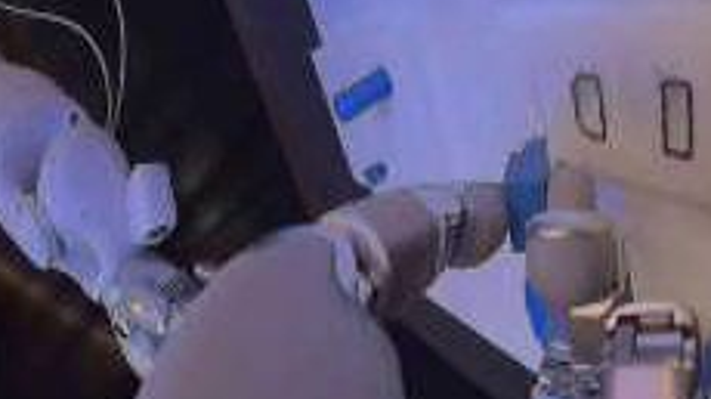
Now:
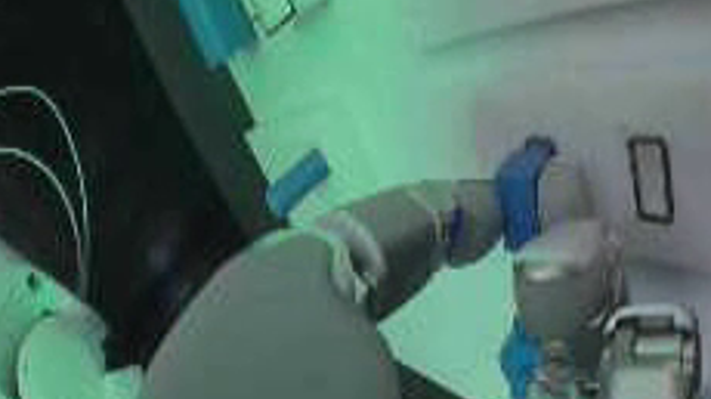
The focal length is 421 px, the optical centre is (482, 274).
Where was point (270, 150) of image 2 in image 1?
[337, 64]
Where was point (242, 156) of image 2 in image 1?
[303, 71]
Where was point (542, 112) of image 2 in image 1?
[592, 50]
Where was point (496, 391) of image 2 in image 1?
[520, 329]
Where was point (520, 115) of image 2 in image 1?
[573, 52]
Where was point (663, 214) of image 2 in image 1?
[684, 151]
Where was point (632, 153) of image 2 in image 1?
[662, 94]
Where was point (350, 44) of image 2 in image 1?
out of view
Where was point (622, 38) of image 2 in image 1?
out of view
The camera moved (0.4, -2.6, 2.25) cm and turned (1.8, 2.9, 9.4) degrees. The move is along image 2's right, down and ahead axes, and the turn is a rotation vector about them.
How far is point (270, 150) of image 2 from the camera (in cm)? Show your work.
In image 1: (337, 64)
Lens distortion: too large to triangulate
Depth ≈ 27.8 cm
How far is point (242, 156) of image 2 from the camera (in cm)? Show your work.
In image 1: (303, 71)
Lens distortion: too large to triangulate
Depth ≈ 37.3 cm
